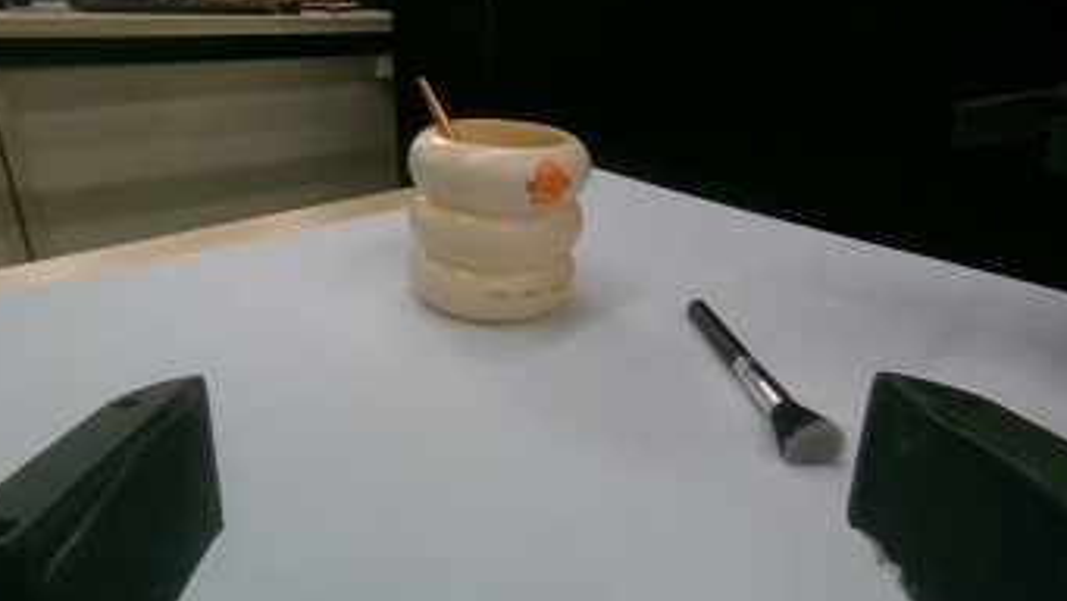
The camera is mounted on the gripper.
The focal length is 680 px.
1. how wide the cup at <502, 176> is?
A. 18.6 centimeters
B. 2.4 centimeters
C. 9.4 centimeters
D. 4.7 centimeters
C. 9.4 centimeters
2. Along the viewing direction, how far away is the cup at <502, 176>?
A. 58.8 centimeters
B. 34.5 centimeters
B. 34.5 centimeters
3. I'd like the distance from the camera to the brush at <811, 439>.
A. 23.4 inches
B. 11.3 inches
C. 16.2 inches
B. 11.3 inches
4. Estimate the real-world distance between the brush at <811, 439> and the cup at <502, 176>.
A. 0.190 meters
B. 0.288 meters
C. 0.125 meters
A. 0.190 meters
